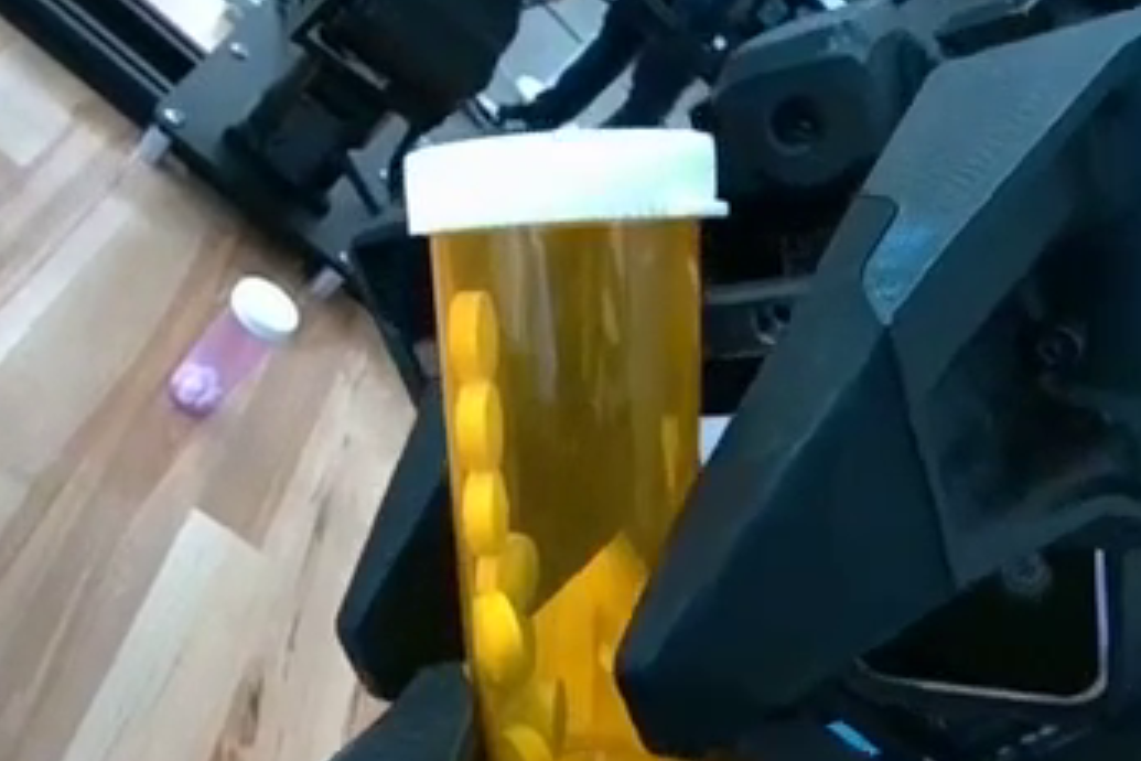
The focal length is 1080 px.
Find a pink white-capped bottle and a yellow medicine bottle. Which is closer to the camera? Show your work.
Pink white-capped bottle: at (259, 322), depth ≈ 41.7 cm
Yellow medicine bottle: at (560, 213), depth ≈ 8.4 cm
Comparison: 8.4 < 41.7
Closer to the camera: yellow medicine bottle
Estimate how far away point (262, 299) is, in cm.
42.5
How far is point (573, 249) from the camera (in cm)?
8.5
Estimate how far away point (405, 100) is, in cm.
51.8
